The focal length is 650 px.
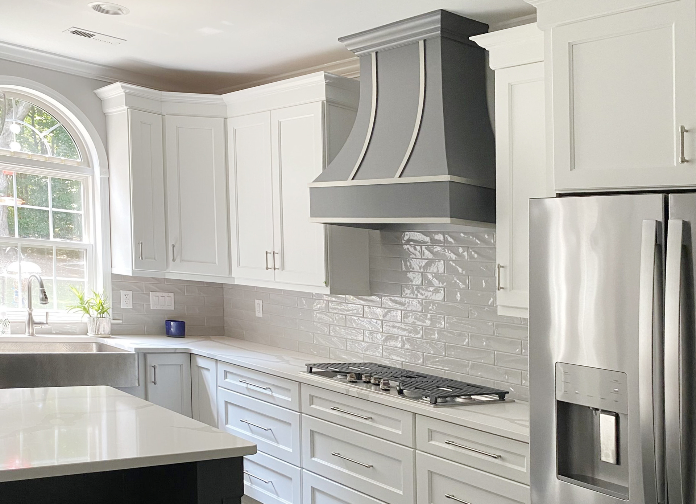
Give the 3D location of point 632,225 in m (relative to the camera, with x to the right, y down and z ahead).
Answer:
(0.84, -0.08, 1.93)

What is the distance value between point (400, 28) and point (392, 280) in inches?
53.6

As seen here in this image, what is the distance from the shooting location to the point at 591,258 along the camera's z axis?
2.01 meters

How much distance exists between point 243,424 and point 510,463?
1.91 m

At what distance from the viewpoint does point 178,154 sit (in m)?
4.40

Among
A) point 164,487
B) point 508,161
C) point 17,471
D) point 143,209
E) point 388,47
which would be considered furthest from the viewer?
point 143,209

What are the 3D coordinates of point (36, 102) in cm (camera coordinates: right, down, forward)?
(-203, -97, 424)

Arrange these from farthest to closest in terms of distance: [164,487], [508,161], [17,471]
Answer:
[508,161], [164,487], [17,471]

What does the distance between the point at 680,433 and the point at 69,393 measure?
7.10 ft

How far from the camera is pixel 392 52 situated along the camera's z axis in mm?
3295

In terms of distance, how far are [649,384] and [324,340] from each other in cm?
251

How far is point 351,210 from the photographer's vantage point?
3158mm

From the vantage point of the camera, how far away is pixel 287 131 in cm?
385

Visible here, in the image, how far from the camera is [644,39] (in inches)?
79.3

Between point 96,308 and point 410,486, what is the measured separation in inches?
99.1

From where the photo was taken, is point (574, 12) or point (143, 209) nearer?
point (574, 12)

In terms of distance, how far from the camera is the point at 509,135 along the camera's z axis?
2.68 m

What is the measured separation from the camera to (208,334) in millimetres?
4914

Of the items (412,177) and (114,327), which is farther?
(114,327)

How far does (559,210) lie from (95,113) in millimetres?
3433

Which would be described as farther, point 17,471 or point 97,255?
point 97,255

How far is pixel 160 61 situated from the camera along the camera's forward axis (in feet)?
13.9

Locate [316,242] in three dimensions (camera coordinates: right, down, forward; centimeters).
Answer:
(-18, -5, 367)
